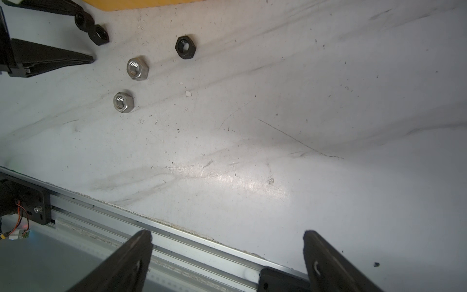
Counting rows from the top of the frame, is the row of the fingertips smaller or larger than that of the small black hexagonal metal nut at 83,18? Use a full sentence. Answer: The row number is larger for the fingertips.
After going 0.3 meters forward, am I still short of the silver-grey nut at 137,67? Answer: No
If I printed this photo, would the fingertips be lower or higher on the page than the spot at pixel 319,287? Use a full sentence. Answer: The fingertips are higher in the photo.
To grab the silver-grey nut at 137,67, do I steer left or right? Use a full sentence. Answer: With the gripper as reference, the silver-grey nut at 137,67 sits to the left.
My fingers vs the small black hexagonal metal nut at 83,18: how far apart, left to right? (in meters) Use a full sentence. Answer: I need to move sideways to line up with the small black hexagonal metal nut at 83,18, and the move is 0.207 meters left.
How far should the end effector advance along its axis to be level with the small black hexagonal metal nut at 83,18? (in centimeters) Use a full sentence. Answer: Along where the gripper points, the separation between its tips and the small black hexagonal metal nut at 83,18 is 21.7 centimeters.
